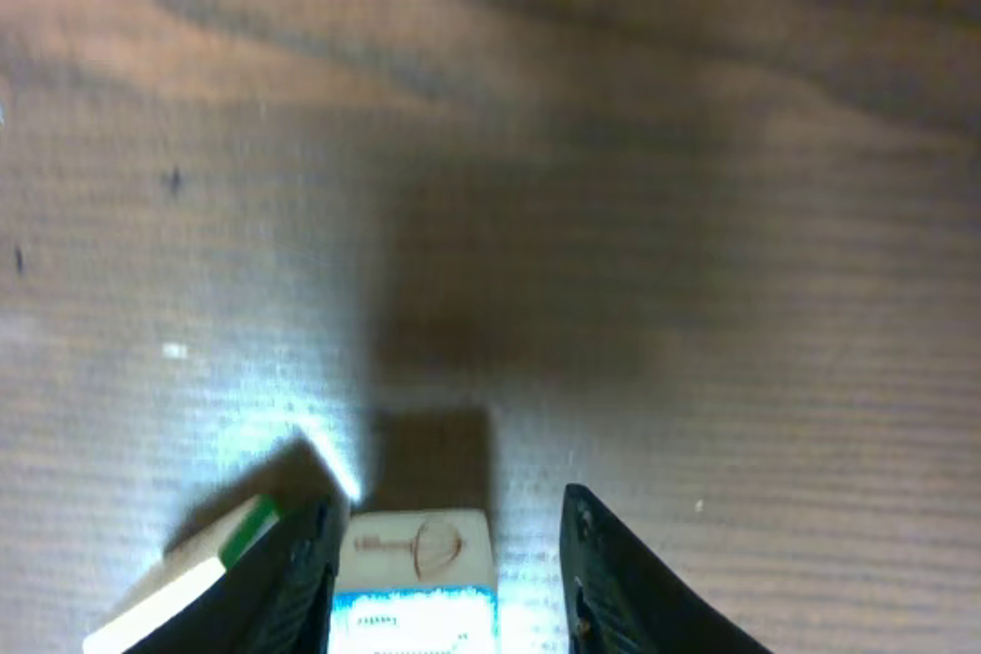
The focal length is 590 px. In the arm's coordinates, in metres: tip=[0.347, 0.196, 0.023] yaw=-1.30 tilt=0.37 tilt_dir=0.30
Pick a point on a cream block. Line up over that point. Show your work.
Cream block: pixel (416, 576)
Going straight down, the gripper lands at: (439, 477)
Offset right in the image ≈ -0.003 m
Offset up in the image ≈ -0.008 m
Image right, in the arm's axes = (cos(yaw), sin(yaw)) = (cos(-1.30), sin(-1.30)) = (0.267, -0.964)
Image up, in the arm's axes = (-sin(yaw), cos(yaw)) = (0.964, 0.267)
Move = offset right × image right + offset up × image up = -0.003 × (0.267, -0.964) + (-0.008) × (0.964, 0.267) = (-0.009, 0.001) m
New position = tip + move = (0.347, 0.196) + (-0.009, 0.001) = (0.338, 0.197) m
Distance to move = √((-0.009)² + 0.001²) = 0.009 m
Lined up already (within 0.02 m)? 0.009 < 0.02, so yes
